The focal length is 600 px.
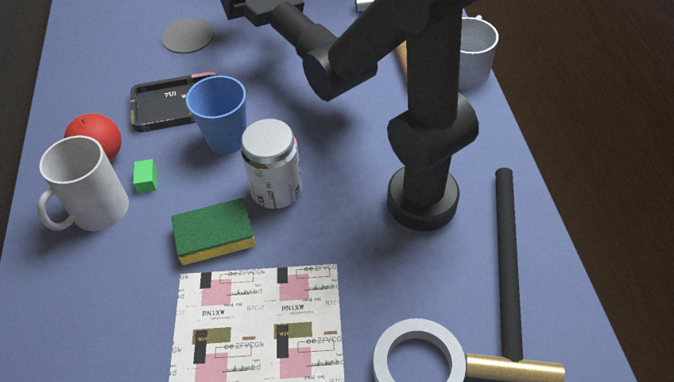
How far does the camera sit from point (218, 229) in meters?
0.811

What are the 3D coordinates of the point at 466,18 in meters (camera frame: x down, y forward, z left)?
(-0.284, 0.987, -0.213)

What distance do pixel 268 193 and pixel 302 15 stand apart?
11.34 inches

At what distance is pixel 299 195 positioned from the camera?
86.9 cm

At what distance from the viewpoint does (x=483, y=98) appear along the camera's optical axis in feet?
3.231

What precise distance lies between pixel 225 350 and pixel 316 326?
0.381 feet

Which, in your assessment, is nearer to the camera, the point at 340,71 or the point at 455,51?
the point at 455,51

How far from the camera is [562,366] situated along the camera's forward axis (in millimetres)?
692

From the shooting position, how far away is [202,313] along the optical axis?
30.31 inches

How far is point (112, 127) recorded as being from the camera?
89.0cm

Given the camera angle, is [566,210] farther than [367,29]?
Yes

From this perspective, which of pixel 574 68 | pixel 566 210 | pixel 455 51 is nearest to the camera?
pixel 455 51

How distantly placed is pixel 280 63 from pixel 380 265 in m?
0.434

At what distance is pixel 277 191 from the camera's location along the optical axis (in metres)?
0.825

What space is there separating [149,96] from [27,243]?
1.008ft

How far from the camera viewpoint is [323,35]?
2.886ft

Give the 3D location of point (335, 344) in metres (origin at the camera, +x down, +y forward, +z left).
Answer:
(0.189, 0.740, 0.002)

